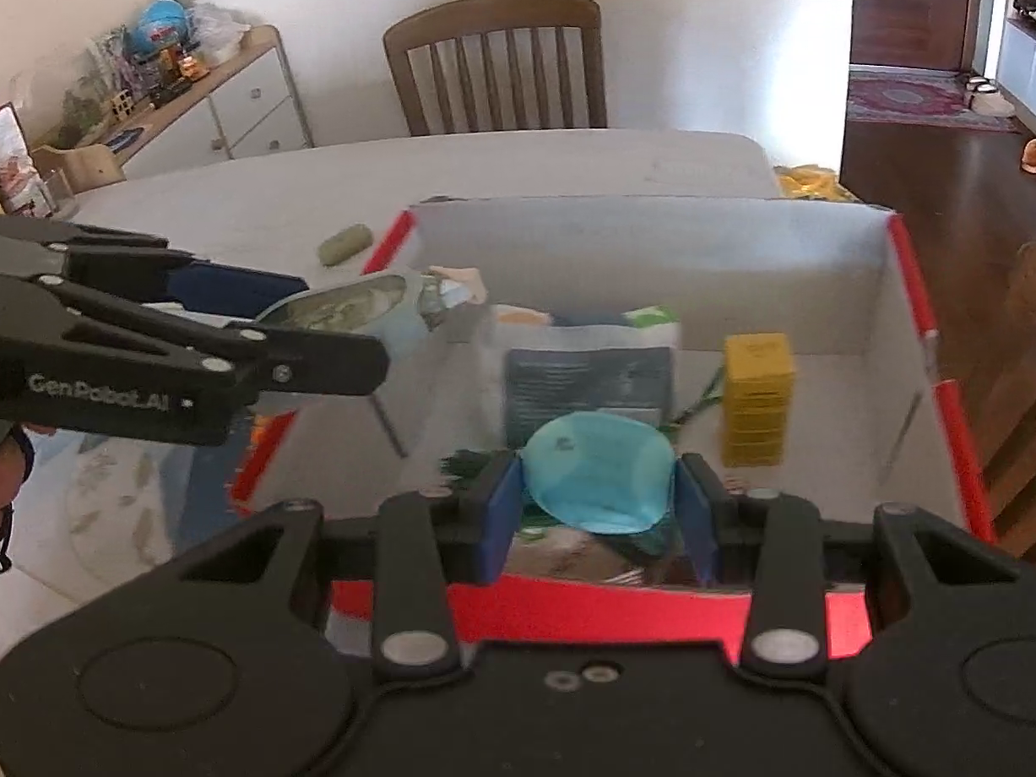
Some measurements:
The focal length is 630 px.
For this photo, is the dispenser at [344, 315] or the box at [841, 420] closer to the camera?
the dispenser
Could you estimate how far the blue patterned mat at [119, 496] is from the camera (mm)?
approx. 345 mm
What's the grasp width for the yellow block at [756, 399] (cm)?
approx. 3.5 cm
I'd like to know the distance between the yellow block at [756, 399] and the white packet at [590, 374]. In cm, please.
approx. 9.2 cm
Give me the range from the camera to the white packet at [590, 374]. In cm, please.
approx. 33.7 cm
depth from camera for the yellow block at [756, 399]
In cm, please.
approx. 29.4 cm
